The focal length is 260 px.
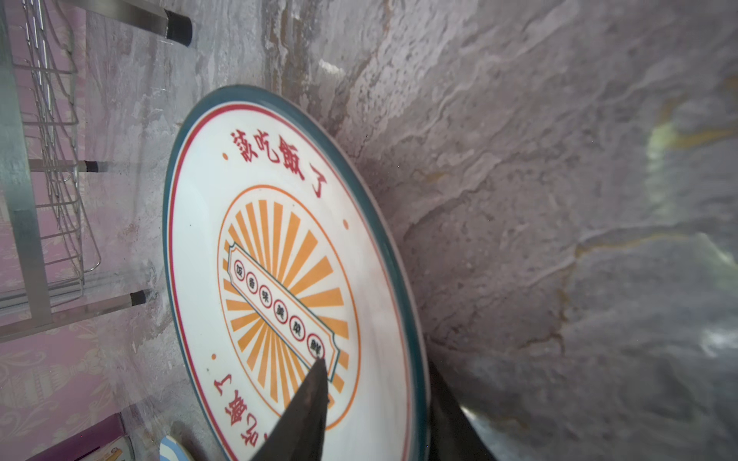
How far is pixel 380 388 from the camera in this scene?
9.9 centimetres

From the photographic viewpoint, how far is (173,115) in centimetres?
20.5

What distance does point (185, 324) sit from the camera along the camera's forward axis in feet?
0.603

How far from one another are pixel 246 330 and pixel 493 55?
7.03 inches

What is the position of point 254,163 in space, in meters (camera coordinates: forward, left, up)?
(0.128, 0.057, 0.028)

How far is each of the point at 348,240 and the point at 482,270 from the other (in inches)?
1.90

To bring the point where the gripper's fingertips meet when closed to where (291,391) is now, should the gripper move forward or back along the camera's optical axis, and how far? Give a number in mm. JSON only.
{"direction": "forward", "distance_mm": 47}

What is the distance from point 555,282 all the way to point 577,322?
0.035 ft

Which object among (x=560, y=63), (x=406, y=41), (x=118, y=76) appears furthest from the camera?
(x=118, y=76)

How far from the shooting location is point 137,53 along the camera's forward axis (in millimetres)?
236

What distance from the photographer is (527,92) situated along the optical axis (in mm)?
68

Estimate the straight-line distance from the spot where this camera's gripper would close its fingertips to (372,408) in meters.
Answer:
0.021

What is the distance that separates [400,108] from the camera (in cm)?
9.0

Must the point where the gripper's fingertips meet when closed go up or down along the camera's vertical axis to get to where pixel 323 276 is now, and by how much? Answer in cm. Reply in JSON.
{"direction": "up", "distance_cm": 2.9}

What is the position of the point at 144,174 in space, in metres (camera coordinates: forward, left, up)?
(0.266, 0.233, 0.049)

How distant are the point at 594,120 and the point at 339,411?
136 mm

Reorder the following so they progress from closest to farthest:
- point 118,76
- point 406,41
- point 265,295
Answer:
1. point 406,41
2. point 265,295
3. point 118,76

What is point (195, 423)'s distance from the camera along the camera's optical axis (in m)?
0.272

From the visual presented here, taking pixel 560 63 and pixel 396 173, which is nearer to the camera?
pixel 560 63

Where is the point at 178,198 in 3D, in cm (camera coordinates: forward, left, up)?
(16.3, 12.1, 1.5)

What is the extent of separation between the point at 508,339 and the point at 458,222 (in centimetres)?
3.6

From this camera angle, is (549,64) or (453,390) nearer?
(549,64)

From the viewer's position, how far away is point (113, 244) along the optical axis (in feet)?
1.323

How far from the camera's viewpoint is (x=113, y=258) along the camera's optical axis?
41.2cm

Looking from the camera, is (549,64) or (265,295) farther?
(265,295)

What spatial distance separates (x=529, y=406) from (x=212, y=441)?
0.971 feet

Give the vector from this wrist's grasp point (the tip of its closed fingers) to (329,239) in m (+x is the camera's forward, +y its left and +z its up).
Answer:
(0.014, 0.016, 0.045)
